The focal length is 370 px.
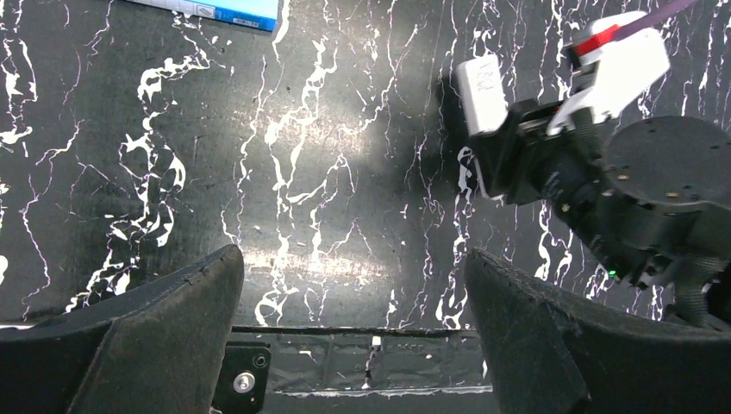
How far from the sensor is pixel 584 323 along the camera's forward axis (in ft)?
0.240

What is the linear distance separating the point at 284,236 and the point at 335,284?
0.244 ft

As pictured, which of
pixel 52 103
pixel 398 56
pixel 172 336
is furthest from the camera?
pixel 398 56

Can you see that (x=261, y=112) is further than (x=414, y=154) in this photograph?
No

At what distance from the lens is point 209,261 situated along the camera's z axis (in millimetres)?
120

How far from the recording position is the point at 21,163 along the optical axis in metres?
0.281

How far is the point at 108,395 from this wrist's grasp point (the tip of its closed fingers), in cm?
9.3

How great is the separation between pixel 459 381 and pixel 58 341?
1.569 ft

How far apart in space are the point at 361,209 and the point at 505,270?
10.98 inches

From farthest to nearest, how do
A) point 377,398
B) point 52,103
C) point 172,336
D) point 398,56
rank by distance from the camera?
point 377,398, point 398,56, point 52,103, point 172,336

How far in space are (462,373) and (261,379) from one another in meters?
0.246

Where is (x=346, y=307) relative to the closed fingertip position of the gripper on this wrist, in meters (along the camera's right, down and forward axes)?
(-0.010, 0.084, 0.244)

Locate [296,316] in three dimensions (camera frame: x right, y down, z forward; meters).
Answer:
(-0.062, 0.106, 0.374)

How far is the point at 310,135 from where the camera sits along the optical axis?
0.359 metres

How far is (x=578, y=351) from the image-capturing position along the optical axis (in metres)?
0.072

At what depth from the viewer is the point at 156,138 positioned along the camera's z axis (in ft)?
1.024

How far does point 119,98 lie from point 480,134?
32.5cm

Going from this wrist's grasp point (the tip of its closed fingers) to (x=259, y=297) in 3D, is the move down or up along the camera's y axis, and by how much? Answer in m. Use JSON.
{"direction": "down", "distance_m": 0.066}

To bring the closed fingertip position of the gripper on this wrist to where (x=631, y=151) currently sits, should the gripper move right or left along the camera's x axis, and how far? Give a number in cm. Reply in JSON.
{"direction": "right", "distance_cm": 15.9}

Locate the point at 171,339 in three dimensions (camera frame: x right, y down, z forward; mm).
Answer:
(-47, 32, 92)

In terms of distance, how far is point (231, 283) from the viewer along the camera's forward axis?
0.444 ft

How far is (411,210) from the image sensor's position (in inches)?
16.10

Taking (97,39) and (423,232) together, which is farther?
(423,232)

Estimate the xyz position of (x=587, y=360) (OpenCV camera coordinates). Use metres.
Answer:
(0.043, 0.028, 0.069)

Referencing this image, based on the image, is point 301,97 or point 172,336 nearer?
point 172,336

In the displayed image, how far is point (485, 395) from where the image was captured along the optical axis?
18.68 inches

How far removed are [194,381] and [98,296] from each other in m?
0.268
